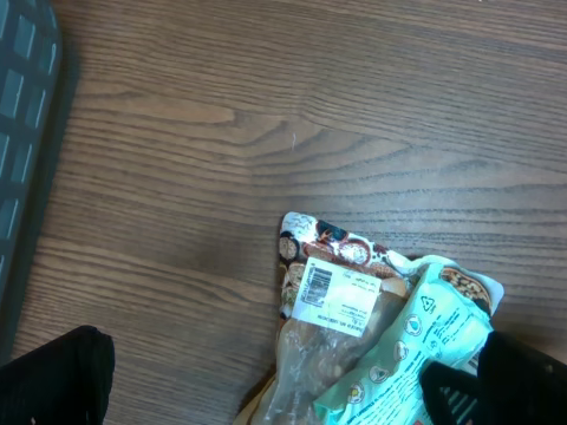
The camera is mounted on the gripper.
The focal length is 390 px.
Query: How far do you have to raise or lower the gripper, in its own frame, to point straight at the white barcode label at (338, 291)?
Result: down: 77 mm
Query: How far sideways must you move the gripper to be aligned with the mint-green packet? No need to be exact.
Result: right: 89 mm
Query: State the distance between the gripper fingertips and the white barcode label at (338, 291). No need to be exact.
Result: 149 mm
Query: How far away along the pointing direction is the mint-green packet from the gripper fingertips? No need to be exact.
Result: 105 mm
